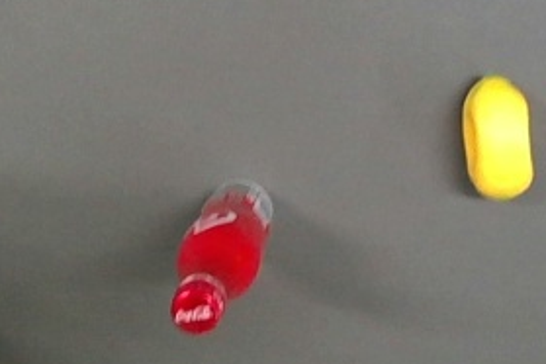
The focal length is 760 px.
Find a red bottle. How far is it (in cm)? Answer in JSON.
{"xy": [222, 247], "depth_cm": 45.2}
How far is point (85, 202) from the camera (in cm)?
58.5
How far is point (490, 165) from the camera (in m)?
0.507
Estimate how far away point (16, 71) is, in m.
0.565
